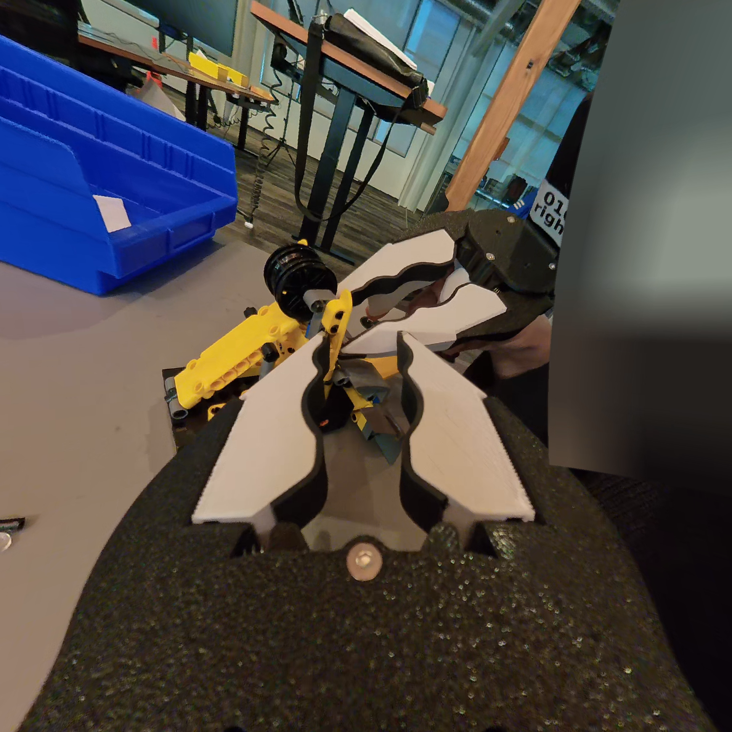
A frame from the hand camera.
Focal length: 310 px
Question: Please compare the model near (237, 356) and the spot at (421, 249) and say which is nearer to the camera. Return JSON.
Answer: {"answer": "model near (237, 356)"}

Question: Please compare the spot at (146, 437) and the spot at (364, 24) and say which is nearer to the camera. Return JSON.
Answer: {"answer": "spot at (146, 437)"}

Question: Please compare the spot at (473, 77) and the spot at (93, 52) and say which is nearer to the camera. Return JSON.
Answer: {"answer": "spot at (93, 52)"}

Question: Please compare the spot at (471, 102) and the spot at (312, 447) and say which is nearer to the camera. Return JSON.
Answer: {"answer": "spot at (312, 447)"}

